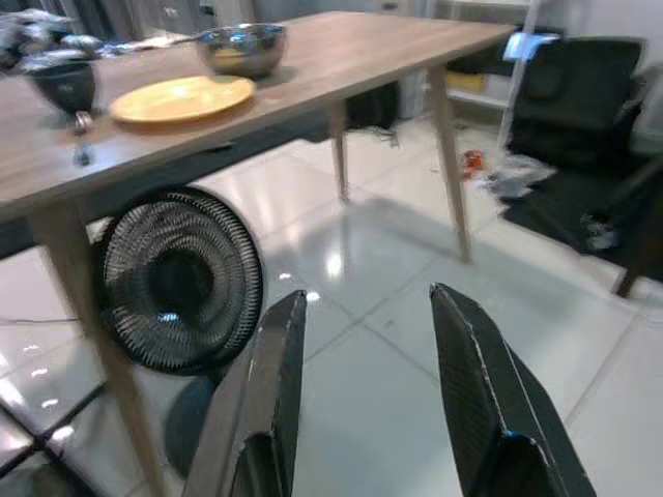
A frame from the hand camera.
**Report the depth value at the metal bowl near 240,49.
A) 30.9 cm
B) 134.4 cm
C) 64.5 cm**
C

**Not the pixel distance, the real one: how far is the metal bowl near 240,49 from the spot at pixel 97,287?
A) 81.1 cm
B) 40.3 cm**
B

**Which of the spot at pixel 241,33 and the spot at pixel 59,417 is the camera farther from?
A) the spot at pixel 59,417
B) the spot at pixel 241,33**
A

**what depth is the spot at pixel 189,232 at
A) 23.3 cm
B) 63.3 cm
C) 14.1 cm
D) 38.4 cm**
B

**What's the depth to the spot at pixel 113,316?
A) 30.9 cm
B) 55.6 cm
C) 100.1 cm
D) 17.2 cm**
B

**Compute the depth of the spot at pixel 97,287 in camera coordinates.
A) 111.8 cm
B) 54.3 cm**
B

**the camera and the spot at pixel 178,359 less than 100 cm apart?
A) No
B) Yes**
B

